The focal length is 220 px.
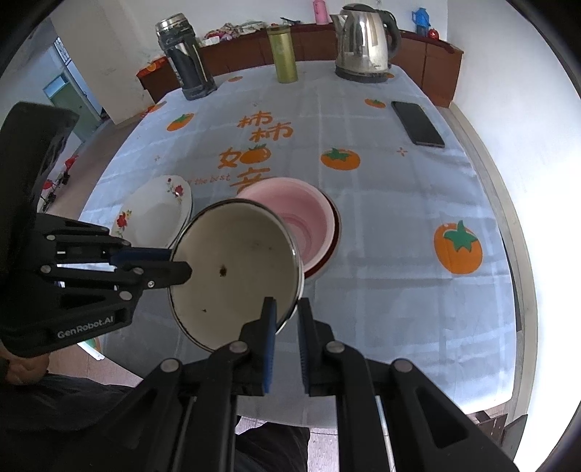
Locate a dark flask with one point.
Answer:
[184, 58]

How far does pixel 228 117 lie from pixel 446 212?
497 millimetres

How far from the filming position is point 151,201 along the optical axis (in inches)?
13.26

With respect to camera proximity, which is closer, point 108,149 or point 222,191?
point 222,191

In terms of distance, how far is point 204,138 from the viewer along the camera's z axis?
433mm

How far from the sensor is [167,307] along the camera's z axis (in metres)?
0.272

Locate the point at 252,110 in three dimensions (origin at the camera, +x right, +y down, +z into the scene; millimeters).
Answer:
(-75, -329, 452)

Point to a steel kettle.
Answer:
[362, 40]

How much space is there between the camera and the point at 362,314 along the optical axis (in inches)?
8.98

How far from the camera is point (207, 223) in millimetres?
165

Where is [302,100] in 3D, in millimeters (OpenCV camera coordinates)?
(43, -347, 438)

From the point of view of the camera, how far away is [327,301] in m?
0.241

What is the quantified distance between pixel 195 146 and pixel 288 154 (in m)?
0.226

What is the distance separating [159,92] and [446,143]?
10.007 ft

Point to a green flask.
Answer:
(282,53)

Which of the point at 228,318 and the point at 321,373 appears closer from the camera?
the point at 321,373

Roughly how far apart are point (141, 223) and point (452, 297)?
19.03 inches

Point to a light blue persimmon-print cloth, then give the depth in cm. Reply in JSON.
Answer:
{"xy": [381, 225], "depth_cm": 27.0}

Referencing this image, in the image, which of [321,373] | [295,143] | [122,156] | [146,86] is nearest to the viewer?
[321,373]

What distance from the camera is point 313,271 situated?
196 mm

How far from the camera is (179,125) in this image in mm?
500

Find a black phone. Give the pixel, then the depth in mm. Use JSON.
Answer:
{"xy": [417, 122], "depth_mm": 343}
